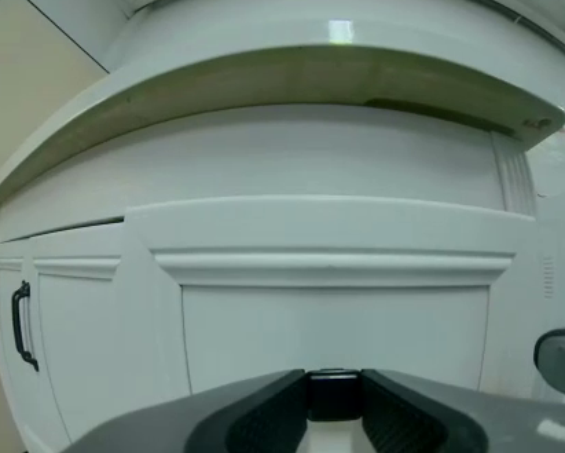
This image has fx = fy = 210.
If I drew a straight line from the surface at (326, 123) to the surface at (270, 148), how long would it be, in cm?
Roughly 21.0 cm

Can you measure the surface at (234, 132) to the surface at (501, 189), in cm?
Roughly 99.6 cm

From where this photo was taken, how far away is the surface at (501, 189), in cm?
Roughly 50.7 cm

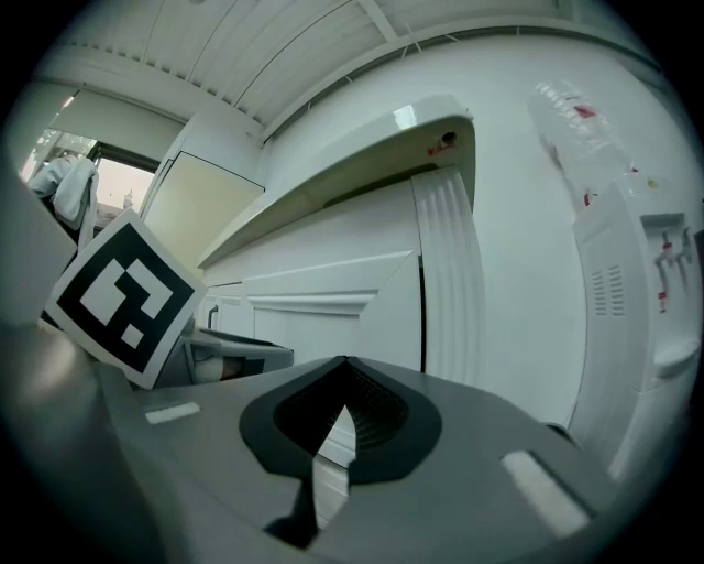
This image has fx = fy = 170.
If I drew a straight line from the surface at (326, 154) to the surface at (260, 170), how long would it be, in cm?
Roughly 218.8 cm

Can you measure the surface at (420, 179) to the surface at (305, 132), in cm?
Roughly 182.5 cm

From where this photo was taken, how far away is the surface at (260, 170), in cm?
Roughly 165.4 cm

